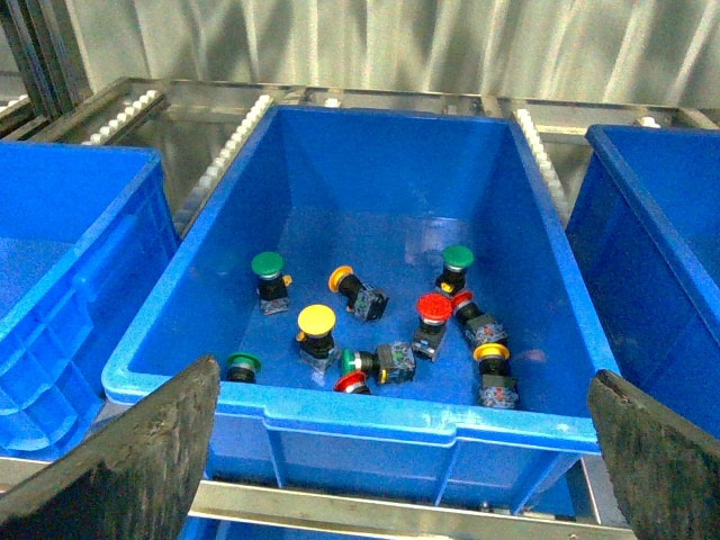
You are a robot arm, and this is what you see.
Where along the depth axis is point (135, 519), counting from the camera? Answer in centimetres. ~6.9 centimetres
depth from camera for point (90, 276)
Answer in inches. ~15.6 inches
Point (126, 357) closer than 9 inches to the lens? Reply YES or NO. NO
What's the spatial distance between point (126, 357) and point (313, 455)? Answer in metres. ~0.151 metres
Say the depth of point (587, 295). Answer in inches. ~14.4 inches
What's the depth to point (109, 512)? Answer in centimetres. ~6.3 centimetres
